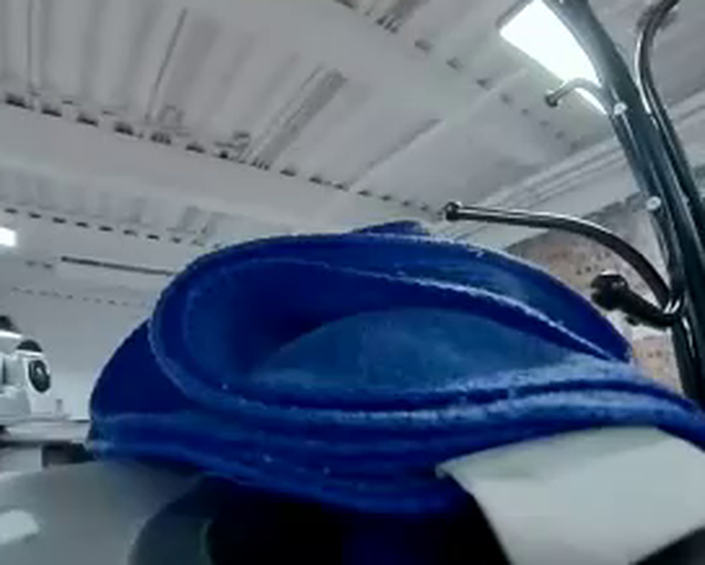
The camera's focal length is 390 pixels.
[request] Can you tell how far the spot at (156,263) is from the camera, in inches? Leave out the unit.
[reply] 158.4
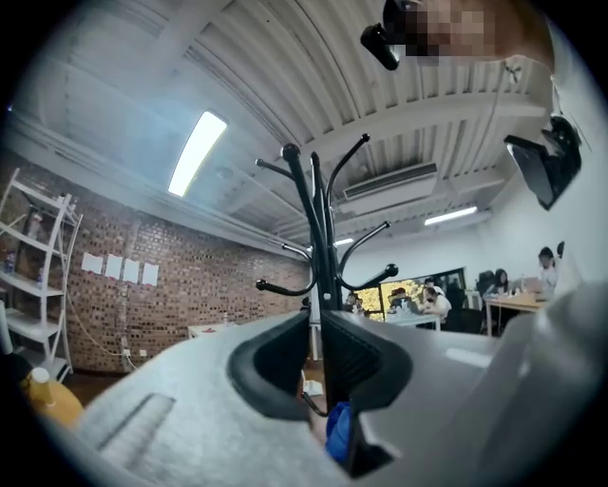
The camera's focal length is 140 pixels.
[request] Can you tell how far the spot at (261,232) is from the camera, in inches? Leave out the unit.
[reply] 103.6
